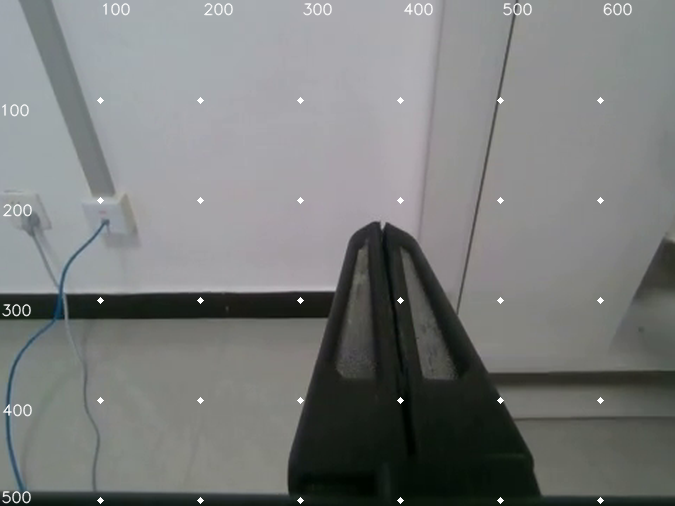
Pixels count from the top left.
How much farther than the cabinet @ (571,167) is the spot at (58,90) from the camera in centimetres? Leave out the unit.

17.2

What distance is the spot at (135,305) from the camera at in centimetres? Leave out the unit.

86.8

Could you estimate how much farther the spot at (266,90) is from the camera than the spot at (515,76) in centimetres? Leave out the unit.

25.5

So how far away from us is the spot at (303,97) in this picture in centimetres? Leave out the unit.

67.1

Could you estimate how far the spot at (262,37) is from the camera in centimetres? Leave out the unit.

62.5

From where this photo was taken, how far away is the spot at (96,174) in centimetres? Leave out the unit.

71.5

